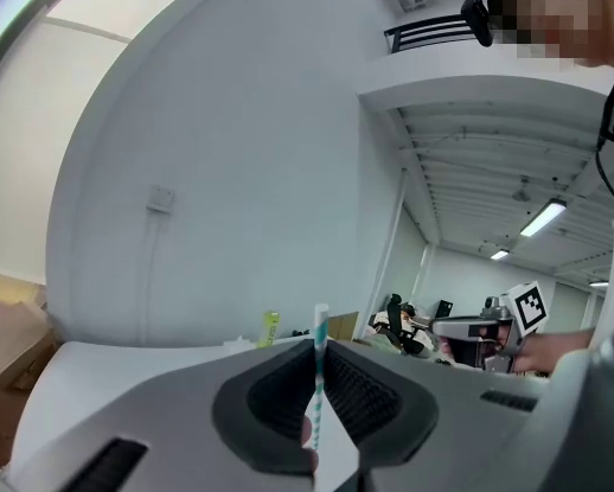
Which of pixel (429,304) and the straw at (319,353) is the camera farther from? pixel (429,304)
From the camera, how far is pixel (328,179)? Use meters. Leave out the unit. 1.06
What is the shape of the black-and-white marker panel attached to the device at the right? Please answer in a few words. Roughly square.
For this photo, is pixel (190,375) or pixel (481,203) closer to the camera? pixel (190,375)
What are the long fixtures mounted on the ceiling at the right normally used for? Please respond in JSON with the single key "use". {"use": "lighting the room"}
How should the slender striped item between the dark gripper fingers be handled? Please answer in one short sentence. It should be held with light pressure so that it is not crushed or bent.
